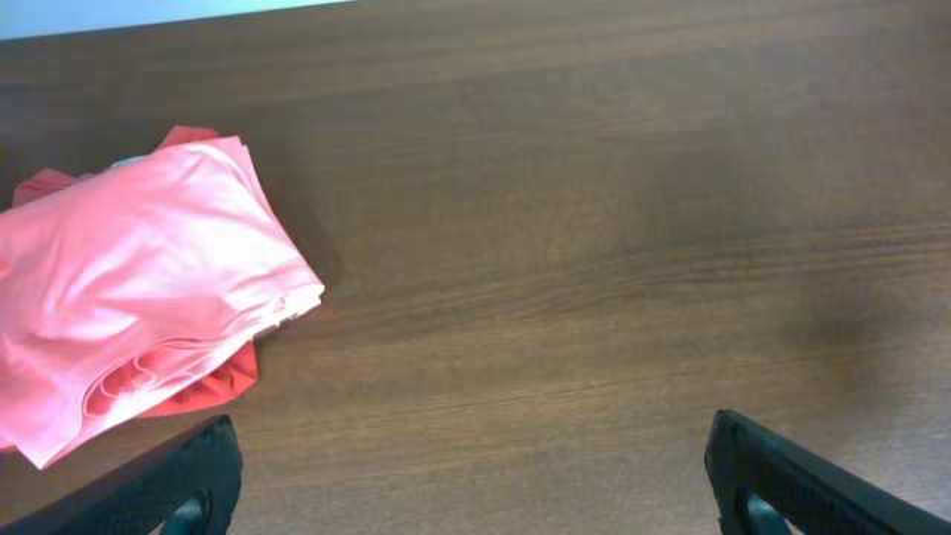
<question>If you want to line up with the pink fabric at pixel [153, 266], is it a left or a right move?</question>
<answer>left</answer>
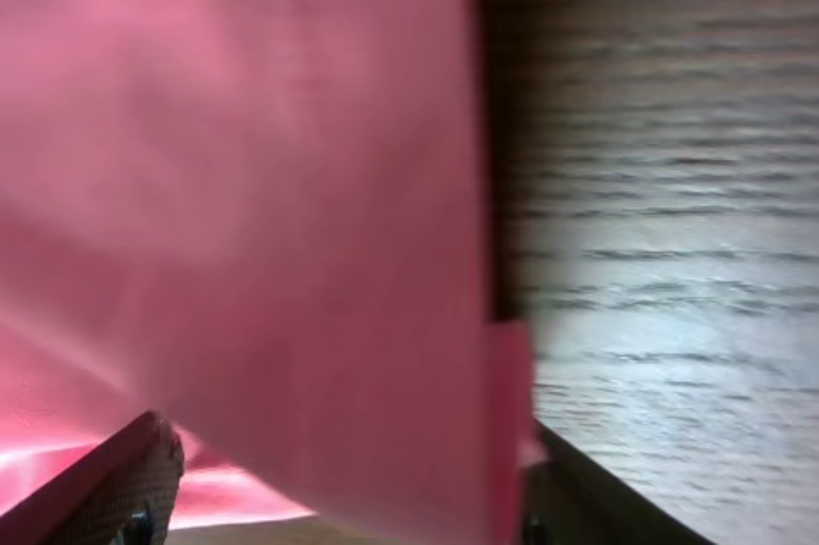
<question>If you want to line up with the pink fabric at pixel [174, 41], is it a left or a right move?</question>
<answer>left</answer>
